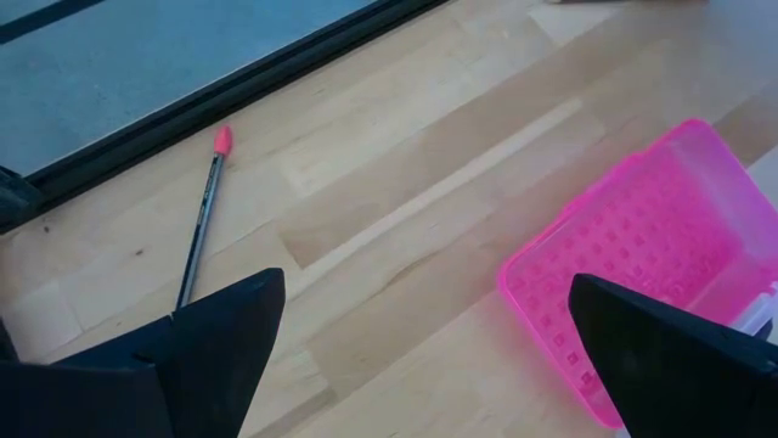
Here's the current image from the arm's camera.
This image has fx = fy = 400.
How far are the pincers' tips from the pen at (201, 225) (inches)?

around 9.7 in

